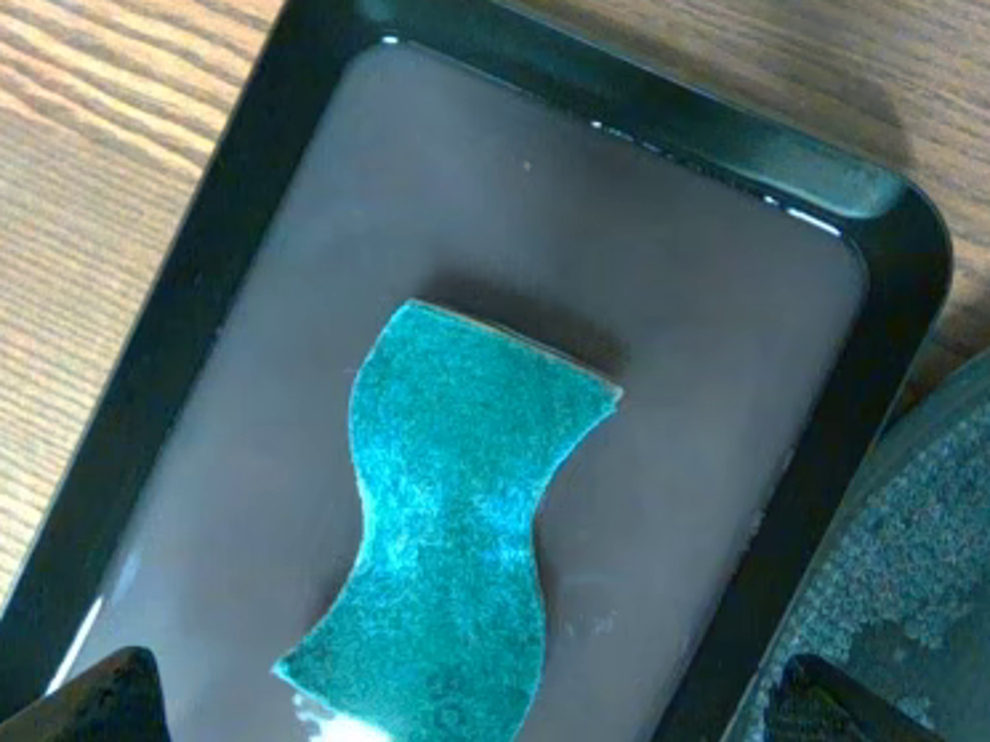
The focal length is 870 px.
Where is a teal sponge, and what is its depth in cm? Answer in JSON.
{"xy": [448, 538], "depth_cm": 23.6}
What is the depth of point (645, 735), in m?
0.26
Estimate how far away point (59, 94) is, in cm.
28.3
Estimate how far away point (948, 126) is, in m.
0.26
